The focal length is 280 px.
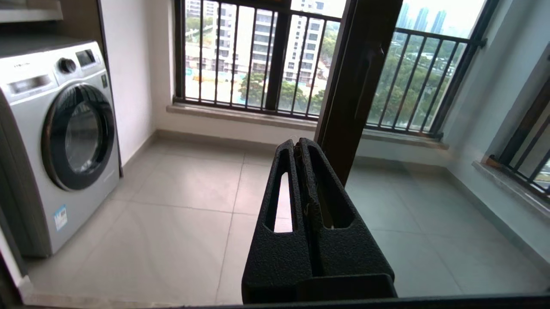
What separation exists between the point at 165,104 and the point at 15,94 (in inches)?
55.17

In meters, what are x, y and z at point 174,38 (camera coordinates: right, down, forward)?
(-0.791, -0.922, 2.206)

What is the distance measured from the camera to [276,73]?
250.5 centimetres

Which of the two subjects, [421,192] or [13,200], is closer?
[13,200]

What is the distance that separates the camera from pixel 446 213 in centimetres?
204.5

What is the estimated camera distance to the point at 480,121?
234.3cm

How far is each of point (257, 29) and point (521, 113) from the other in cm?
217.9

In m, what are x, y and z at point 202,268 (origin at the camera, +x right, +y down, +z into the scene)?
(-0.352, 0.562, 1.363)

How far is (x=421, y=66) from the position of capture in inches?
95.43

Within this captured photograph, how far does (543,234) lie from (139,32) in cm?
287.3

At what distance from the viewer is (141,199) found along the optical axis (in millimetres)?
1713

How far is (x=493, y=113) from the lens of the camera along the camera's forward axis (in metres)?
2.22

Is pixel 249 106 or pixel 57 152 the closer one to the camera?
pixel 57 152

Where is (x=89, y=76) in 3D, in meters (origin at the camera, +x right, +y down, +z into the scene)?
(-0.802, -0.338, 1.201)

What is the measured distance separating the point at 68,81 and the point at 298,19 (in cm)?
177.2

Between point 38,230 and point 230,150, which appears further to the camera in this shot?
point 230,150

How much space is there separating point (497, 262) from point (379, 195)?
0.81 m

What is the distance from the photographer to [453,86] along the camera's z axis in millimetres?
2497

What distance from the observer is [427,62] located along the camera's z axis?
94.74 inches

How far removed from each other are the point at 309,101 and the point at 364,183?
3.105 ft

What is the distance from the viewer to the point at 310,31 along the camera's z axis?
2346 millimetres
